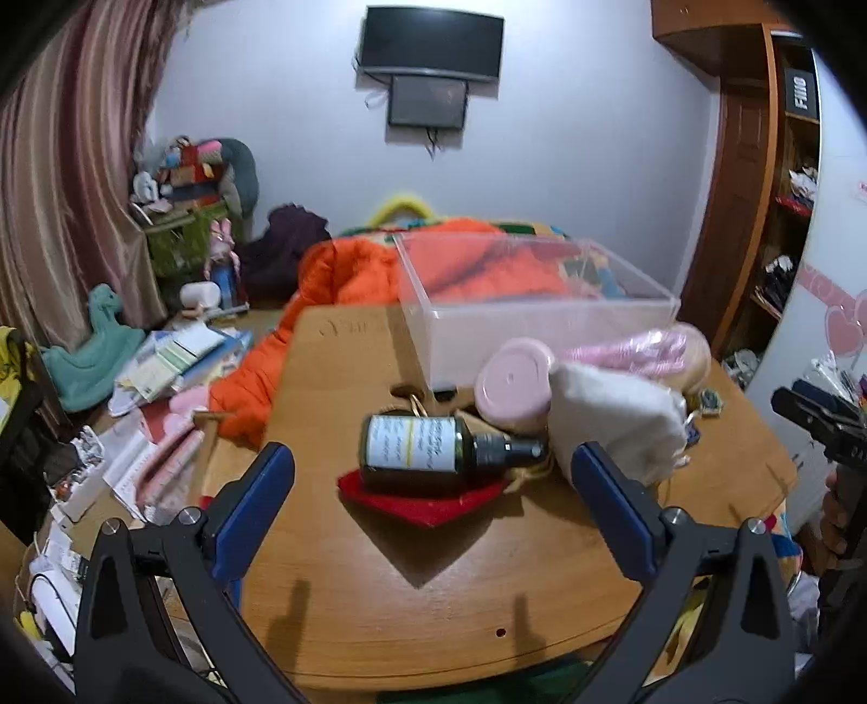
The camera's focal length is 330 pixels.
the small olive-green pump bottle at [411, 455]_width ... 3.9 cm
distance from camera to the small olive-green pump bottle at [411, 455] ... 15.3 cm
